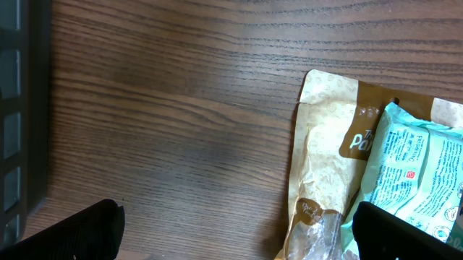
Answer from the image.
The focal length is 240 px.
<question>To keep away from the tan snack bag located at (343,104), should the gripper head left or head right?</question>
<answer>left</answer>
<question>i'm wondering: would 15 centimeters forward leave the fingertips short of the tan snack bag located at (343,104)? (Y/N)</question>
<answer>N</answer>
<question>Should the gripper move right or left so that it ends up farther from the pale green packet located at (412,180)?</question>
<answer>left</answer>
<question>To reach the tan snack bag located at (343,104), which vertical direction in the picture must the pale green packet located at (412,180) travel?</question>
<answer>up</answer>
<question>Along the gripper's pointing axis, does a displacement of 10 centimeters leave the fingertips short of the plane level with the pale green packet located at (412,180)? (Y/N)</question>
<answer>N</answer>
